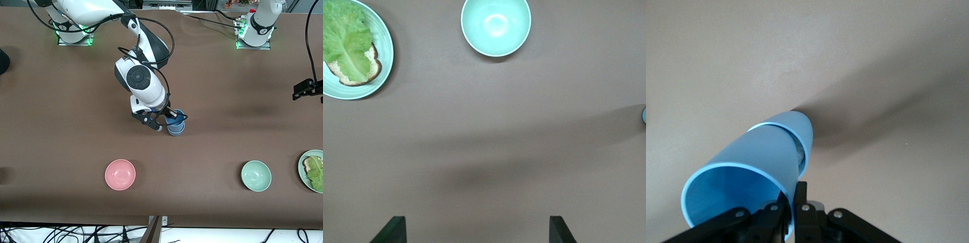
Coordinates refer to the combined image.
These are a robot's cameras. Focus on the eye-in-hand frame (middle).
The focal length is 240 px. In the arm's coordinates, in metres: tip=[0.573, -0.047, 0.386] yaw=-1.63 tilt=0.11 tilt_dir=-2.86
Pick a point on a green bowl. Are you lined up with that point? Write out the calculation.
Green bowl: at (497, 20)
Where the gripper would land: (482, 123)
Offset right in the image: about 0.037 m
Offset up in the image: about 0.217 m
Image right, in the arm's axes = (cos(yaw), sin(yaw)) = (cos(-1.63), sin(-1.63)) = (-0.059, -0.998)
Image up, in the arm's axes = (-sin(yaw), cos(yaw)) = (0.998, -0.059)
Move = offset right * image right + offset up * image up = 0.037 * (-0.059, -0.998) + 0.217 * (0.998, -0.059) = (0.214, -0.050) m
New position = tip + move = (0.573, -0.047) + (0.214, -0.050) = (0.787, -0.097) m
Length of the move = sqrt(0.214^2 + (-0.050)^2) = 0.220 m
Lined up (within 0.02 m)? 0.220 >= 0.02, so no
